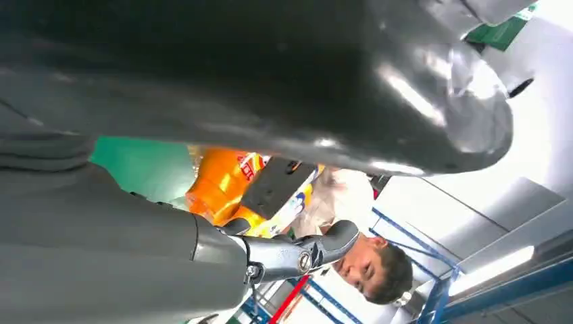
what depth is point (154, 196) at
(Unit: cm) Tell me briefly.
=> Around 40.1cm.
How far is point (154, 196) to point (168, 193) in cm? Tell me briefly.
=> 2.3cm or so.
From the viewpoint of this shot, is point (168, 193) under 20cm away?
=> no
